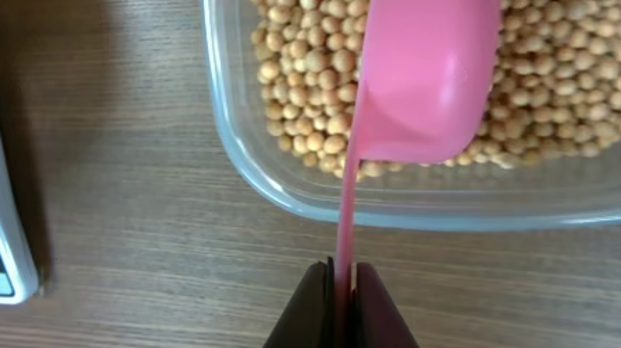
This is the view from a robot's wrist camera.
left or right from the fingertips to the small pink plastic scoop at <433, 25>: right
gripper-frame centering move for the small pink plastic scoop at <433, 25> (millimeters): 22 to the right / 46 up
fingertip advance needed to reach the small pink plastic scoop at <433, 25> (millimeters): 37
